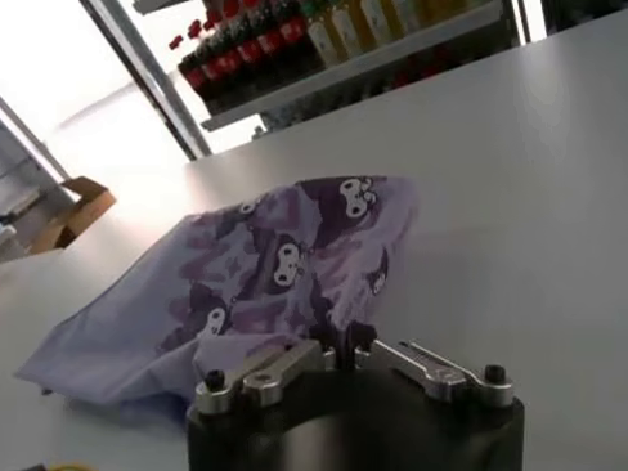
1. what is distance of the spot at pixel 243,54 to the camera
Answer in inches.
about 45.5 inches
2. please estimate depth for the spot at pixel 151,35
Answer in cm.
about 197.6 centimetres
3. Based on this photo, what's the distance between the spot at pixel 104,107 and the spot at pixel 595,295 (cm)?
about 264.1 centimetres
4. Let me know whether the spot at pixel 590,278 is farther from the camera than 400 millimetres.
no
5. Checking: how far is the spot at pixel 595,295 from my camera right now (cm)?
about 19.8 centimetres
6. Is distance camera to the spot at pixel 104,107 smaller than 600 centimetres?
yes
